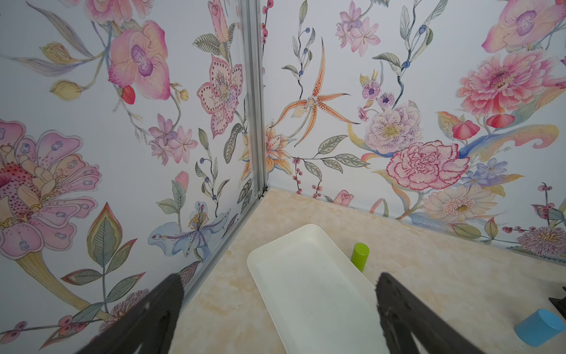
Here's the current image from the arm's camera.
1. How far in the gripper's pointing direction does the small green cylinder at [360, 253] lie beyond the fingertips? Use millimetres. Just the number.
225
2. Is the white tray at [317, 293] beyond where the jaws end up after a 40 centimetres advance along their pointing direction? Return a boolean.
false
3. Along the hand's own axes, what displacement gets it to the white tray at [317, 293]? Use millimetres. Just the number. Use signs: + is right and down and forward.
[+73, +288, +187]
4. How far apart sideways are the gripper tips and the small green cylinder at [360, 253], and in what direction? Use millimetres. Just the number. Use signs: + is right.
+162
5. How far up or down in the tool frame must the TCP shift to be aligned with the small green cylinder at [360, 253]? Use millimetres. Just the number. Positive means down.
+229
